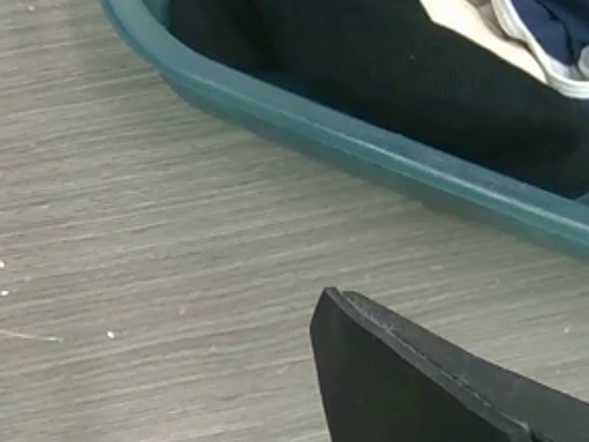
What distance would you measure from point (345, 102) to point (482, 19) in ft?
0.27

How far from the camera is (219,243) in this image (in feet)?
1.46

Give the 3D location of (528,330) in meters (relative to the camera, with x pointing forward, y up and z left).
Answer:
(0.465, -0.053, -0.108)

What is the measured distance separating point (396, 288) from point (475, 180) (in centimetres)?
8.8

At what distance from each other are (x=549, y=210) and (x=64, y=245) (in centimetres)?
21.6

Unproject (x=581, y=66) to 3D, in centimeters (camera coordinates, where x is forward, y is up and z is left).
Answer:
(48.1, 7.7, -13.6)

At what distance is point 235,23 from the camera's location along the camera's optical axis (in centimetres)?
44.8

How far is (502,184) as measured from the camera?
39.1 cm

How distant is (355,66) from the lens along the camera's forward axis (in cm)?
41.5

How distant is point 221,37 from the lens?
452mm

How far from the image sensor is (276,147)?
46.9cm

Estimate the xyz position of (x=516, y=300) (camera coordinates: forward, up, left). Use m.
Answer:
(0.470, -0.038, -0.103)

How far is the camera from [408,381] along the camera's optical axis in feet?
0.37

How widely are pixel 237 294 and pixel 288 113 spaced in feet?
0.33

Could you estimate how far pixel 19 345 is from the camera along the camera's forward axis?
1.336 ft

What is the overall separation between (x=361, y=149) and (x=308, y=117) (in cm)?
2.6

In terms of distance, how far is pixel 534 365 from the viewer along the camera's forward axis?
0.46 m
